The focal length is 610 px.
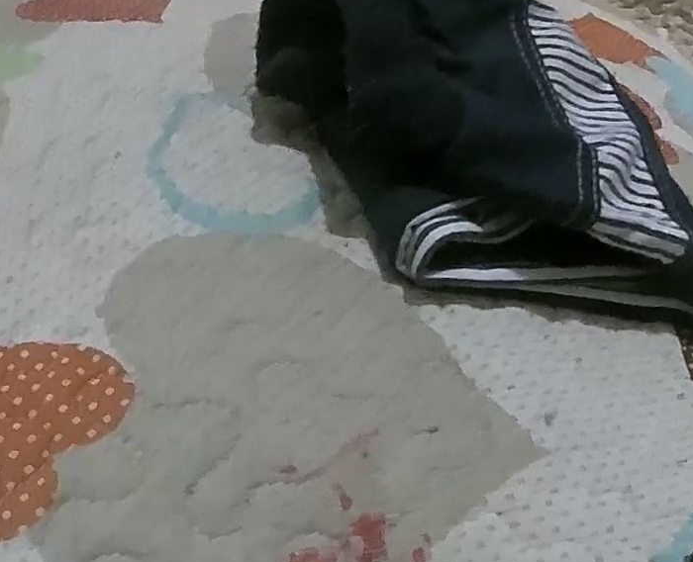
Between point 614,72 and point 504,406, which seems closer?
point 504,406

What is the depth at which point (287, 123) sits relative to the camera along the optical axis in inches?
9.37

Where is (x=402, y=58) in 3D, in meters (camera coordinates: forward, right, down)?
(0.186, 0.019, -0.072)

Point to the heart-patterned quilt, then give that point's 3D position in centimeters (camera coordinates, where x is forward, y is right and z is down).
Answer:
(151, 383), at (14.5, -4.8, 2.5)

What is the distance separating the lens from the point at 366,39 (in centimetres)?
18.2

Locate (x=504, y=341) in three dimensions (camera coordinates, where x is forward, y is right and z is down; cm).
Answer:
(18.4, 4.9, 1.7)

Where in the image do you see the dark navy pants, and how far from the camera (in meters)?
[468, 155], 0.176 meters

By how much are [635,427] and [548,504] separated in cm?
4.7

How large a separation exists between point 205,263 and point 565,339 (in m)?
0.116

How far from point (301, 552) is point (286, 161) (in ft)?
0.463

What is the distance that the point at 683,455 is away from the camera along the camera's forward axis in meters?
0.171

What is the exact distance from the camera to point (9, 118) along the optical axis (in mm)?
214

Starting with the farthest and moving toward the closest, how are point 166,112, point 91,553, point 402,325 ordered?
1. point 166,112
2. point 402,325
3. point 91,553

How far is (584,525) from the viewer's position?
14.5cm

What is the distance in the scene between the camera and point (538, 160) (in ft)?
0.586

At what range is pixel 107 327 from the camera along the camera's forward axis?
0.154m

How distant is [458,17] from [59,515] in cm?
20.6

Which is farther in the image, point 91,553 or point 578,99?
point 578,99

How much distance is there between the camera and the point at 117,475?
12.6 cm
